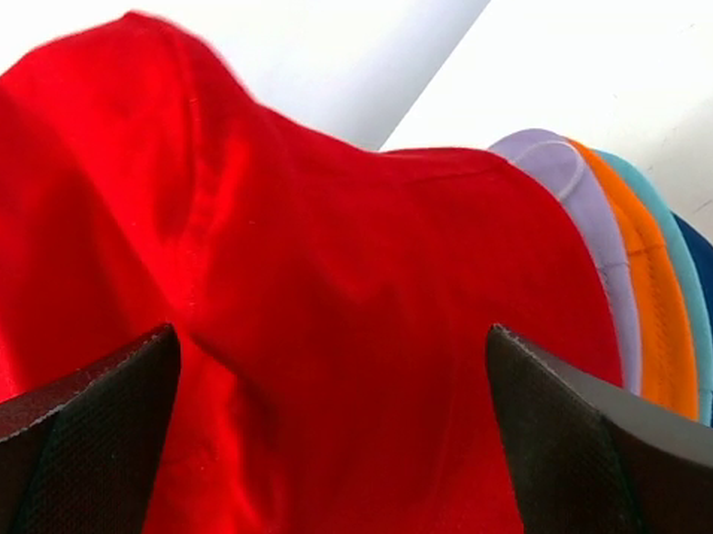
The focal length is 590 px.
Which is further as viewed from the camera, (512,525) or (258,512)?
(512,525)

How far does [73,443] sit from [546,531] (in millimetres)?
84

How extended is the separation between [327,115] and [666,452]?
61.8 centimetres

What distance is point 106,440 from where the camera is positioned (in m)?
0.101

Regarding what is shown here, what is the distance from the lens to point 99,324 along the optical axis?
0.161m

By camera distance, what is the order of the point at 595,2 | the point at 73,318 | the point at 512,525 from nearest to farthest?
the point at 73,318 < the point at 512,525 < the point at 595,2

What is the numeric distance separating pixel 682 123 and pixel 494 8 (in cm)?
24.9

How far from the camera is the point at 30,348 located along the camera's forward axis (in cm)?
15.2

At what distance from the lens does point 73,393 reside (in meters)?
0.095

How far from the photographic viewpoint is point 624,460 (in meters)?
0.079

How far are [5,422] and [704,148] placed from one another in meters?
0.380

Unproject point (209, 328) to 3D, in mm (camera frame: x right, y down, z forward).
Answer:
(-34, 14, 134)

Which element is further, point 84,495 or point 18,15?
point 18,15

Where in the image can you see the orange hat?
(654, 308)

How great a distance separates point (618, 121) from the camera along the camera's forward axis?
402 mm

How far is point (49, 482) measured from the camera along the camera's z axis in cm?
8.1

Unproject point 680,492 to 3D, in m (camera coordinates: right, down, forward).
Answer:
(0.037, 0.025, 0.066)

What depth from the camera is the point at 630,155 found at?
1.267ft
